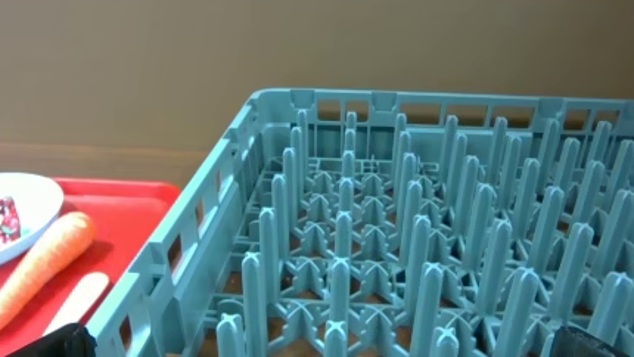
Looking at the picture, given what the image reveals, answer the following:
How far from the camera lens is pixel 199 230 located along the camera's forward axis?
361 millimetres

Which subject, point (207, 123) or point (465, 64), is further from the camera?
point (207, 123)

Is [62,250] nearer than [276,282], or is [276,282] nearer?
[276,282]

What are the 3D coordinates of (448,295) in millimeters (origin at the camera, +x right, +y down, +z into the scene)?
(104, 92, 375)

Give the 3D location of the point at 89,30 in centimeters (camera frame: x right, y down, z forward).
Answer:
(-28.2, -18.4, 58.9)

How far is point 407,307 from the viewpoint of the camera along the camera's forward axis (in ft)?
1.145

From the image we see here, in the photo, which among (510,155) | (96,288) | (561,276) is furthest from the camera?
(510,155)

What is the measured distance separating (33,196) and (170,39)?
0.239 meters

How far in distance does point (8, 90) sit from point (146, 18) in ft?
0.753

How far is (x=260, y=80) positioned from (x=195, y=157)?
0.135m

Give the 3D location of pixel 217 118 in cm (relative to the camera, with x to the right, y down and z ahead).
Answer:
(-13.0, -7.8, 62.6)

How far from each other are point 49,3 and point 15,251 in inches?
12.93

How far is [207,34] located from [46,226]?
0.283 meters

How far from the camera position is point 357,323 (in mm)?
340

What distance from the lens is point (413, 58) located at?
56.9cm

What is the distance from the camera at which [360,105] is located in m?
0.564

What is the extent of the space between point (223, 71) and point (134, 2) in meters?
0.130

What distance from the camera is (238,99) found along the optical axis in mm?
611

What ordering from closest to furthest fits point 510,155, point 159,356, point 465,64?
1. point 159,356
2. point 510,155
3. point 465,64

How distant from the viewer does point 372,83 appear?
0.587 metres

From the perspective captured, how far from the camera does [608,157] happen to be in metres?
0.543

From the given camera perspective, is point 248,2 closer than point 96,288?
No

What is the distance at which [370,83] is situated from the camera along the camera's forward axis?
0.587 metres
